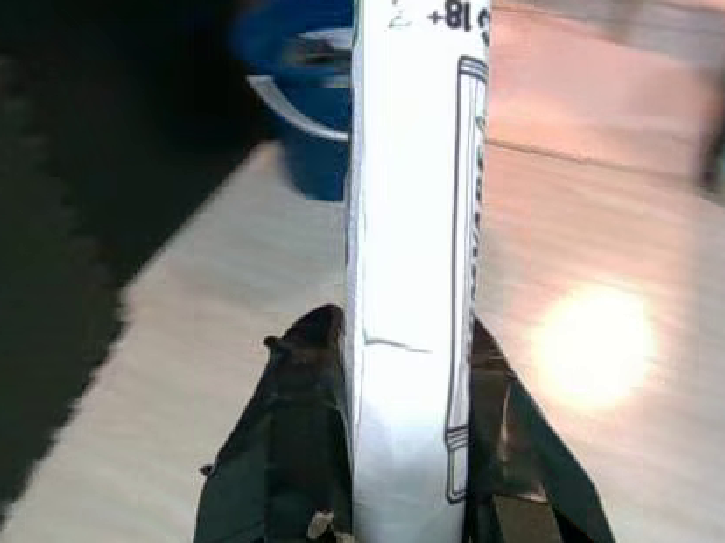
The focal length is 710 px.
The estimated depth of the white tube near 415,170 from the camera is 6.9cm.
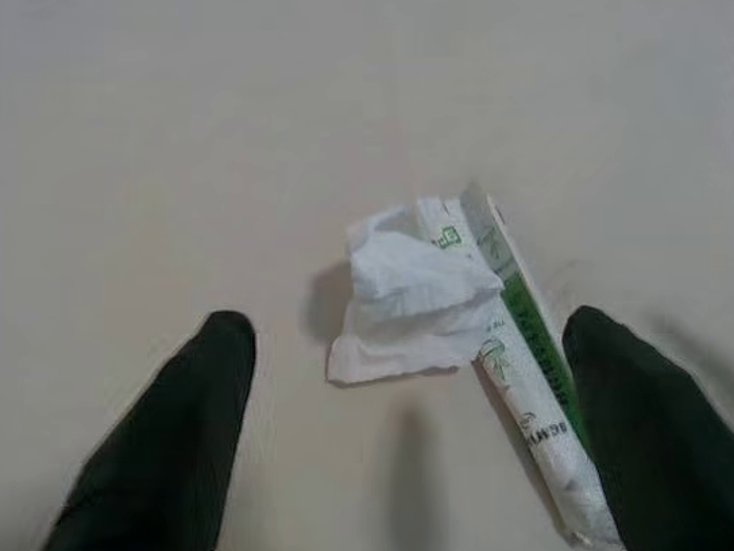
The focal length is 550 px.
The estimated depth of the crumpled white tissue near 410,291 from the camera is 16.0cm.
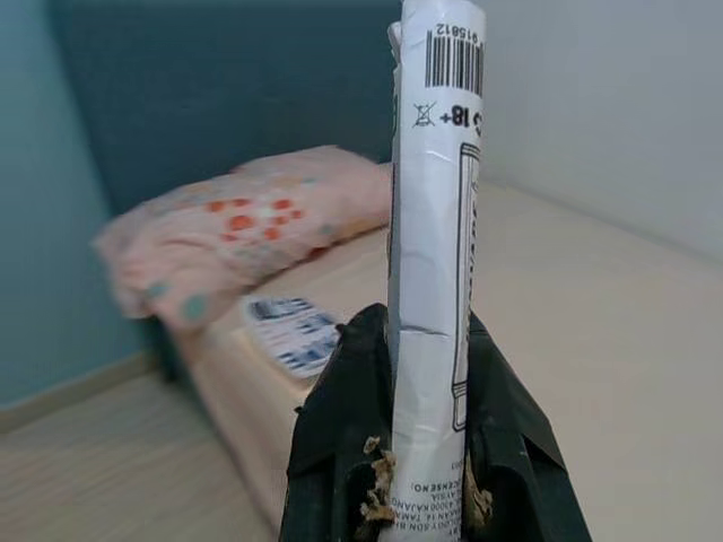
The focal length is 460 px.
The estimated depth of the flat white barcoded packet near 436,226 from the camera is 6.9cm.
